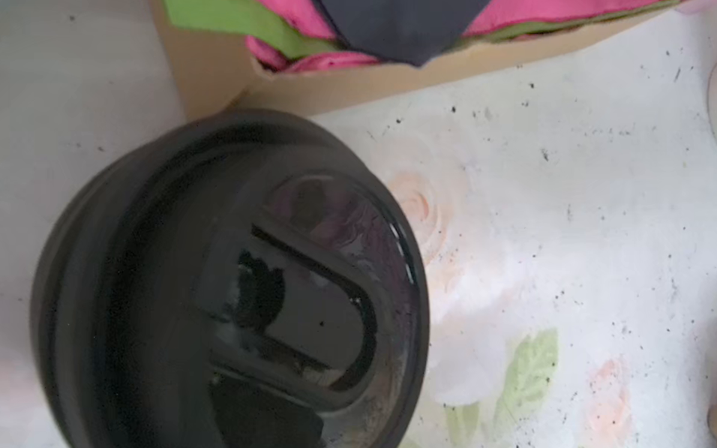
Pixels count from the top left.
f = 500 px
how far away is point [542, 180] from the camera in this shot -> Estimated at 22.6 cm.
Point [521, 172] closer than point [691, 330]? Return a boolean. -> true
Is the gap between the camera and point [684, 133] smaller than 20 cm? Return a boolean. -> false
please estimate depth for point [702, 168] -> Looks like 29.7 cm.
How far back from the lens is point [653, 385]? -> Looks like 26.3 cm.
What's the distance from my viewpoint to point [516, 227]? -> It's 21.6 cm away.
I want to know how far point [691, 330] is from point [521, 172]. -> Somewhere around 15.6 cm.
